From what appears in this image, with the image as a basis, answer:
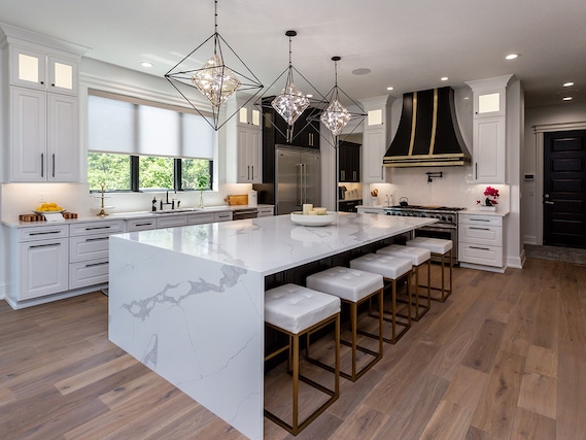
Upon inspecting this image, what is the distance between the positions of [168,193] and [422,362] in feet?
14.0

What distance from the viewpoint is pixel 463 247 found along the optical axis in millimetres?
5415

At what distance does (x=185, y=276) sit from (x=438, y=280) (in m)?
3.58

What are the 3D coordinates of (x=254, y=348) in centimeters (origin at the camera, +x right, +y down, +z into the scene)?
(-18, 62, 175)

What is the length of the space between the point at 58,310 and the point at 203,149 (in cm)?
322

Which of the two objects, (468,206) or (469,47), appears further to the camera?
(468,206)

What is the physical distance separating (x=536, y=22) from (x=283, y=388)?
13.0 feet

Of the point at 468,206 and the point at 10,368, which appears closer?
the point at 10,368

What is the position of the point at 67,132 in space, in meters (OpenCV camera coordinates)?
(-2.52, -0.98, 4.07)

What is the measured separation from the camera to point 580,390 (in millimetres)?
2172

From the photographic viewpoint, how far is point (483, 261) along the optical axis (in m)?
5.25

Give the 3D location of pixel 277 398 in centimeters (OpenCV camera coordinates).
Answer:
(-9, 104, 212)

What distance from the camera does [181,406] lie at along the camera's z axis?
2048mm

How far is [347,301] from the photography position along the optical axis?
7.60ft

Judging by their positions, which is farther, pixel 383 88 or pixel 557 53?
pixel 383 88

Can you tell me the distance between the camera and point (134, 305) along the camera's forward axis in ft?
8.46

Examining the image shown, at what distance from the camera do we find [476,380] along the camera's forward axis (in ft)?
7.50

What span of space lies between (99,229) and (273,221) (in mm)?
2072

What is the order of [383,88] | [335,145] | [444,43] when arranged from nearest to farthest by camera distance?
[444,43] → [383,88] → [335,145]

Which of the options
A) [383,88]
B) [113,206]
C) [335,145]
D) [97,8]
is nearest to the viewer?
[97,8]

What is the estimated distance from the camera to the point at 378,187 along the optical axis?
6.90 meters

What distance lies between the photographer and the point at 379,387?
7.26ft

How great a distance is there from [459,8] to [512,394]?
10.1ft
